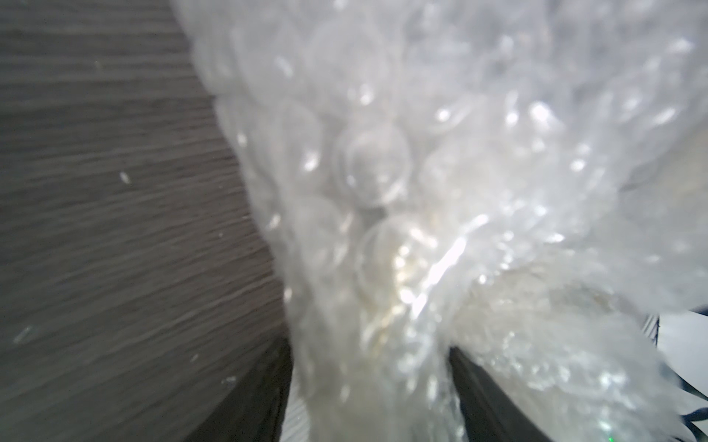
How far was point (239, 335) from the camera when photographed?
0.284 ft

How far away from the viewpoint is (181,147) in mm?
72

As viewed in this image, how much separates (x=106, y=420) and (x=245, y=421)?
0.04 meters

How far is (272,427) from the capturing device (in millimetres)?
81

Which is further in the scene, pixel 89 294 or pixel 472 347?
pixel 472 347

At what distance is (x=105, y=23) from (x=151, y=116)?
2.1cm

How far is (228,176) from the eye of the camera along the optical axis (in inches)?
3.14

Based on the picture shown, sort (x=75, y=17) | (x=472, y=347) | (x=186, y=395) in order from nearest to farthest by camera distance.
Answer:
(x=75, y=17) < (x=186, y=395) < (x=472, y=347)

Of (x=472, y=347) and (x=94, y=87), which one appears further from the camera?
(x=472, y=347)

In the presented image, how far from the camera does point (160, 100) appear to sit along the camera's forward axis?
0.07 meters

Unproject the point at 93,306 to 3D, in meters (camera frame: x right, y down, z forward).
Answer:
(-0.071, 0.023, 0.066)

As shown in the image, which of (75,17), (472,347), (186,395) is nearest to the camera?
(75,17)

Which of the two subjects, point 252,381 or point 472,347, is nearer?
point 252,381

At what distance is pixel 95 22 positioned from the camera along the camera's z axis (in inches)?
2.38

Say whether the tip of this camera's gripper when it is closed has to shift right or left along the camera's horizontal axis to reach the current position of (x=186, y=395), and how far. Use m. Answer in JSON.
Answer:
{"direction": "left", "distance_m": 0.056}

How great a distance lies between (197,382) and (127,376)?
19mm

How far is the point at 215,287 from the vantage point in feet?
0.27

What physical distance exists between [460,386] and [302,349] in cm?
5.5

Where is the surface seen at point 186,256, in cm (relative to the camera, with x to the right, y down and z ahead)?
(-5.3, 1.2, 7.6)

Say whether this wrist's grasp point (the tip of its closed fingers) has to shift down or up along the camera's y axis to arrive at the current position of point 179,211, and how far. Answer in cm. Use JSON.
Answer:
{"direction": "up", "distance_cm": 5.1}

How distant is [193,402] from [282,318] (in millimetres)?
35

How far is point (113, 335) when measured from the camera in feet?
0.23

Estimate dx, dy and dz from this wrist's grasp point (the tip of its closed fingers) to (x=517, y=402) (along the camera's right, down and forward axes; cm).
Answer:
(7.1, 2.9, 1.6)

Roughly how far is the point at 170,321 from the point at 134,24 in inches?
3.05

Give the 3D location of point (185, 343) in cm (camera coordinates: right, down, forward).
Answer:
(-5.5, 3.9, 7.8)

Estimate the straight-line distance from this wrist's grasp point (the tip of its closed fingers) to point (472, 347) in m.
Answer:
0.05

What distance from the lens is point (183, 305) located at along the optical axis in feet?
0.25
